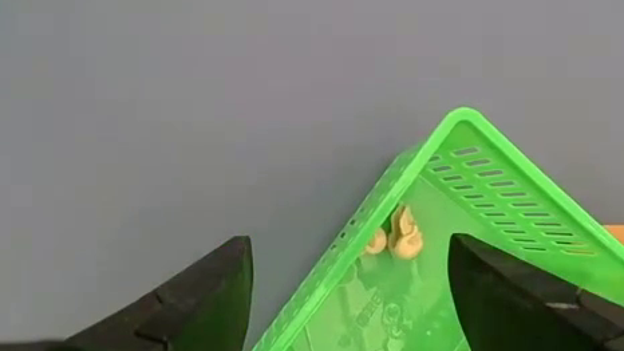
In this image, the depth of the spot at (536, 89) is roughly 0.221m.
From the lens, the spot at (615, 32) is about 0.229m away.
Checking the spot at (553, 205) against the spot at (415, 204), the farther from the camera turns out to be the spot at (415, 204).
